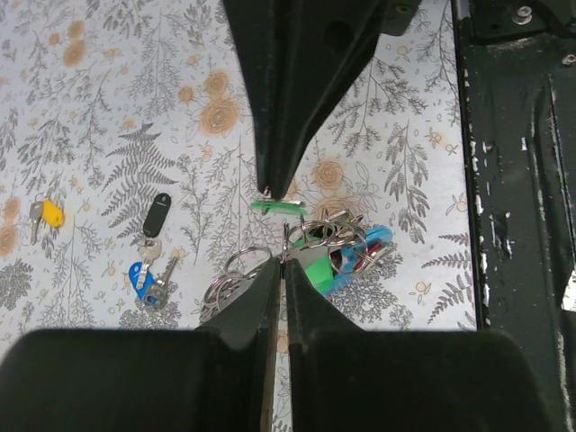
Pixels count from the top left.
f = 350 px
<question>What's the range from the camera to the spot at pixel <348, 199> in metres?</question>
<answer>0.308 m.</answer>
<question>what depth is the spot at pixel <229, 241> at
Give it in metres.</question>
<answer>0.334 m.</answer>
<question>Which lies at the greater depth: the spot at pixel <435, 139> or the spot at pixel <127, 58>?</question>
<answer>The spot at pixel <127, 58>.</answer>
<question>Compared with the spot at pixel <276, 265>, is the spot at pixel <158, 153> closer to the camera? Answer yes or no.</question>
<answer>No.</answer>
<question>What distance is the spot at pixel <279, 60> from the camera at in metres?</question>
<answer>0.106 m.</answer>
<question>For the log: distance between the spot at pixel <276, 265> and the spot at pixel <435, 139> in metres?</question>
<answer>0.225 m.</answer>
